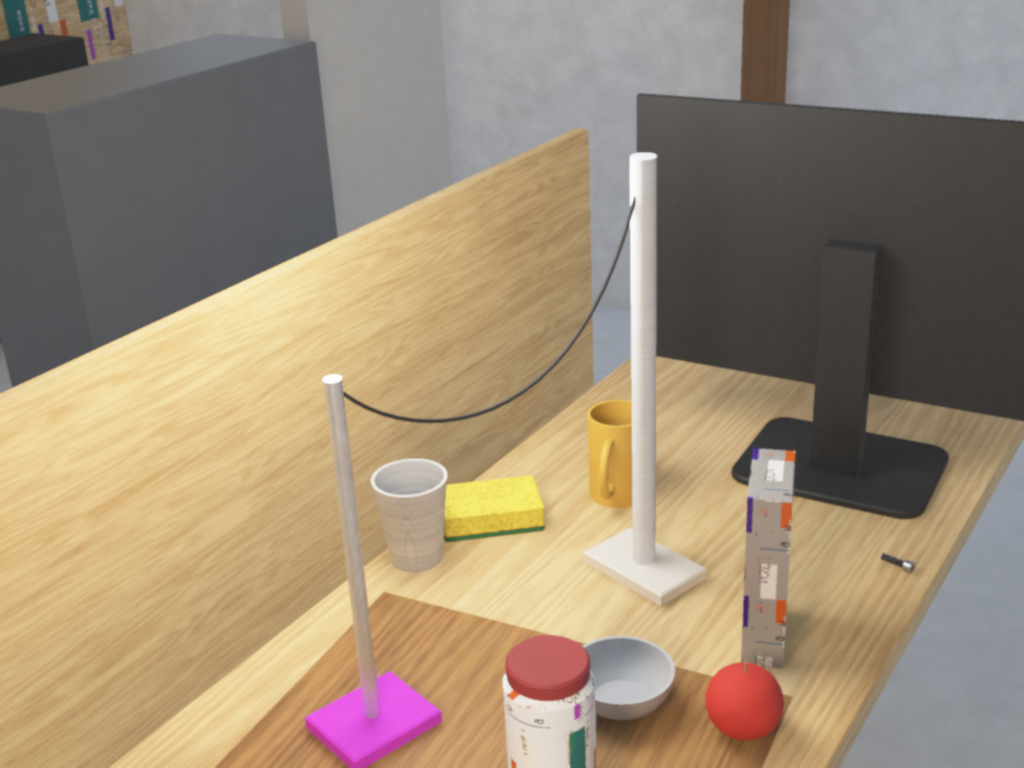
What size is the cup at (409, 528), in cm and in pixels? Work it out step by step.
Actual size ≈ 11.7 cm
Edges: (409, 459), (409, 571)
Size in the image = 571 - 459 = 112 px
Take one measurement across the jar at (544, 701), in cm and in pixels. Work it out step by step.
Actual size ≈ 6.6 cm
Edges: (504, 702), (594, 700)
Size in the image = √((594 - 504)² + (702 - 700)²) = 90 px
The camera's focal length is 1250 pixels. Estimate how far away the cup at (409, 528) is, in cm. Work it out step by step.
Depth = focal length · actual size / size in the image = 1250 · 11.7 / 112 = 130.6 cm
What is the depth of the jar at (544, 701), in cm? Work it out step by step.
Depth = focal length · actual size / size in the image = 1250 · 6.6 / 90 = 91.7 cm
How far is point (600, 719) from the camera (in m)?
1.08
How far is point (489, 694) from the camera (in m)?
1.12
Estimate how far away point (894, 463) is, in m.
1.44
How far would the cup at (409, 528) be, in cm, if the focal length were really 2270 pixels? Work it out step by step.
Depth = focal length · actual size / size in the image = 2270 · 11.7 / 112 = 237.1 cm
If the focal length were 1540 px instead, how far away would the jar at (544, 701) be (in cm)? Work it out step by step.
Depth = focal length · actual size / size in the image = 1540 · 6.6 / 90 = 112.9 cm
